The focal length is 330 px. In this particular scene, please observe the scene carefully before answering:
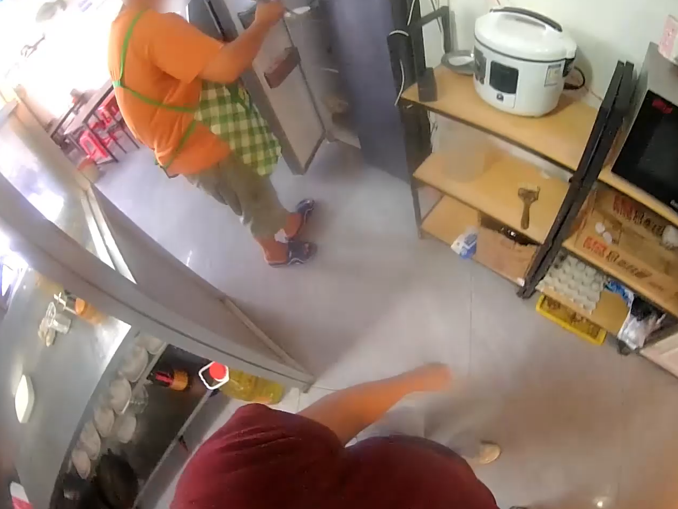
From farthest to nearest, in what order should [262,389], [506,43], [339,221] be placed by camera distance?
1. [339,221]
2. [262,389]
3. [506,43]

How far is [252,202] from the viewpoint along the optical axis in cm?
131.2

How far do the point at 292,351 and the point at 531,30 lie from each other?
1.559m

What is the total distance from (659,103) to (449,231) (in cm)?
115.3

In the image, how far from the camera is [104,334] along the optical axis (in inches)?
30.17

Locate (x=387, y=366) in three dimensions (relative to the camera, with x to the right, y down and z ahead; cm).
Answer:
(20.0, 48.1, 135.4)

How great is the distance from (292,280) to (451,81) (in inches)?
47.27

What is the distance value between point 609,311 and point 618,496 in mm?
1012

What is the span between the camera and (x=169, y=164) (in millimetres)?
999

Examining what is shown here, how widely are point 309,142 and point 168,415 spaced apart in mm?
1776

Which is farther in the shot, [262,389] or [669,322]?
[262,389]

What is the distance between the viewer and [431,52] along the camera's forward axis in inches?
36.68

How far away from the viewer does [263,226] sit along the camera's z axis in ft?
4.708

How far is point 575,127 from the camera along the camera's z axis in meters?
0.688

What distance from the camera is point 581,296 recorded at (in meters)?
1.110

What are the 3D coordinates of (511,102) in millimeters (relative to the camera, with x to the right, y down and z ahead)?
(418, -388, 679)

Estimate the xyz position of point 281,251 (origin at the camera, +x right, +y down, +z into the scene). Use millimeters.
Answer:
(-296, -13, 1672)

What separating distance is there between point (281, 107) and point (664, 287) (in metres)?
1.783

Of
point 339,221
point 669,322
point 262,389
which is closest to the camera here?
point 669,322

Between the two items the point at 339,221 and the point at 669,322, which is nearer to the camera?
the point at 669,322

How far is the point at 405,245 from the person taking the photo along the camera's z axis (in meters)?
1.573

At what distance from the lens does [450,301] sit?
1434mm
